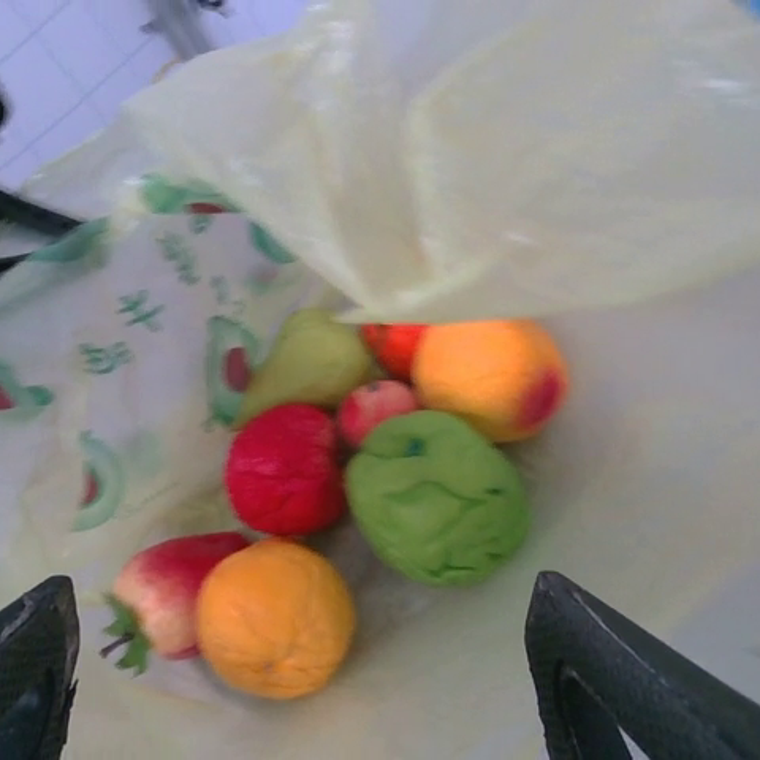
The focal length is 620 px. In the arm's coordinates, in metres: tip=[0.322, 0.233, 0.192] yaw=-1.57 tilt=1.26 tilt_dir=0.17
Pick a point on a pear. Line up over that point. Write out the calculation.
Pear: at (309, 363)
Going straight down, the gripper lands: below the picture
Gap right in the picture ≈ -0.060 m
Gap up in the picture ≈ 0.192 m
Picture right, in the arm's axes = (cos(yaw), sin(yaw)) = (cos(-1.57), sin(-1.57)) = (0.001, -1.000)
Picture up, in the arm's axes = (-sin(yaw), cos(yaw)) = (1.000, 0.001)
Move = gap right × picture right + gap up × picture up = -0.060 × (0.001, -1.000) + 0.192 × (1.000, 0.001) = (0.192, 0.060) m
New position = tip + move = (0.322, 0.233) + (0.192, 0.060) = (0.514, 0.293) m
Distance to move = √(0.192² + 0.060²) = 0.201 m
Lined up before the move (within 0.02 m)? 0.201 ≥ 0.02, so no
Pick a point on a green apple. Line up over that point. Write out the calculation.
Green apple: at (437, 497)
Going straight down, the gripper lands: below the picture
Gap right in the picture ≈ -0.008 m
Gap up in the picture ≈ 0.096 m
Picture right, in the arm's axes = (cos(yaw), sin(yaw)) = (cos(-1.57), sin(-1.57)) = (0.001, -1.000)
Picture up, in the arm's axes = (-sin(yaw), cos(yaw)) = (1.000, 0.001)
Move = gap right × picture right + gap up × picture up = -0.008 × (0.001, -1.000) + 0.096 × (1.000, 0.001) = (0.096, 0.008) m
New position = tip + move = (0.322, 0.233) + (0.096, 0.008) = (0.418, 0.241) m
Distance to move = √(0.096² + 0.008²) = 0.096 m
Lined up before the move (within 0.02 m)? 0.096 ≥ 0.02, so no
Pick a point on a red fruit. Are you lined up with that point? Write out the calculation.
Red fruit: at (285, 469)
Going straight down, the gripper lands: below the picture
Gap right in the picture ≈ -0.076 m
Gap up in the picture ≈ 0.133 m
Picture right, in the arm's axes = (cos(yaw), sin(yaw)) = (cos(-1.57), sin(-1.57)) = (0.001, -1.000)
Picture up, in the arm's axes = (-sin(yaw), cos(yaw)) = (1.000, 0.001)
Move = gap right × picture right + gap up × picture up = -0.076 × (0.001, -1.000) + 0.133 × (1.000, 0.001) = (0.133, 0.076) m
New position = tip + move = (0.322, 0.233) + (0.133, 0.076) = (0.455, 0.309) m
Distance to move = √(0.133² + 0.076²) = 0.153 m
Lined up (within 0.02 m)? 0.153 ≥ 0.02, so no
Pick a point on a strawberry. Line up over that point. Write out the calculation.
Strawberry: at (163, 589)
Going straight down, the gripper lands: below the picture
Gap right in the picture ≈ -0.142 m
Gap up in the picture ≈ 0.088 m
Picture right, in the arm's axes = (cos(yaw), sin(yaw)) = (cos(-1.57), sin(-1.57)) = (0.001, -1.000)
Picture up, in the arm's axes = (-sin(yaw), cos(yaw)) = (1.000, 0.001)
Move = gap right × picture right + gap up × picture up = -0.142 × (0.001, -1.000) + 0.088 × (1.000, 0.001) = (0.088, 0.142) m
New position = tip + move = (0.322, 0.233) + (0.088, 0.142) = (0.410, 0.375) m
Distance to move = √(0.088² + 0.142²) = 0.167 m
Lined up before the move (within 0.02 m)? 0.167 ≥ 0.02, so no
